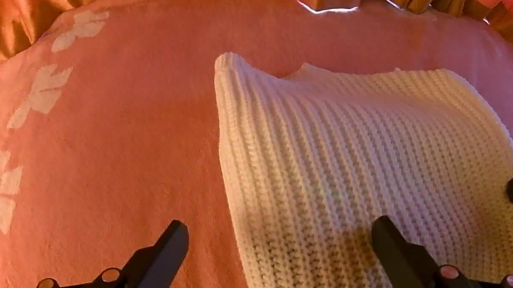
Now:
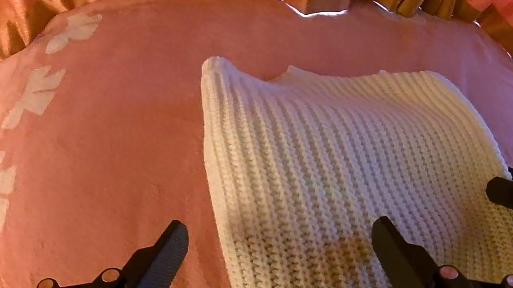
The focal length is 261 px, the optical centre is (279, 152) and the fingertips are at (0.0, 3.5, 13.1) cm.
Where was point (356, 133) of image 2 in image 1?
[377, 132]
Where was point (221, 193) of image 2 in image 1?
[240, 195]
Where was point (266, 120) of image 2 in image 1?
[286, 119]
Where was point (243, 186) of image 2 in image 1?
[263, 188]
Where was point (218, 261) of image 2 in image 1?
[234, 264]
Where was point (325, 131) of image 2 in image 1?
[346, 131]
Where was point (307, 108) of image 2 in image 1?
[326, 107]
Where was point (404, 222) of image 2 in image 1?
[424, 223]
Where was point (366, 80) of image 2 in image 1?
[381, 77]
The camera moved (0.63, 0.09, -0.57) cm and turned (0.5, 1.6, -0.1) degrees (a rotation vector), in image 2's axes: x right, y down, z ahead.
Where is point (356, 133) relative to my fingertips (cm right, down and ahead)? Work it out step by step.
Match in image 1: (377, 132)
Lens distortion: too large to triangulate
Depth by eye ≈ 13.8 cm
Right of the camera ≈ 4.3 cm
Down from the camera ≈ -1.0 cm
From the fingertips = (right, down, depth) - fingertips = (4.3, -1.0, 13.8) - (0.0, 3.5, 13.1) = (4.3, -4.5, 0.7) cm
If I closed now, would that point be between the fingertips? no
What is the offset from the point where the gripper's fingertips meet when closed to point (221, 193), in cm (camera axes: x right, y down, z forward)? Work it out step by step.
Match in image 1: (240, 195)
Lens distortion: too large to triangulate
Depth by eye ≈ 11.6 cm
Right of the camera = (x - centre x) × depth / focal length = (221 - 279) × 11.6 / 261 = -2.6 cm
Down from the camera = (y - centre y) × depth / focal length = (193 - 152) × 11.6 / 261 = 1.8 cm
From the fingertips = (right, down, depth) - fingertips = (-2.6, 1.8, 11.6) - (0.0, 3.5, 13.1) = (-2.6, -1.7, -1.5) cm
If I closed now, would that point be between the fingertips? no
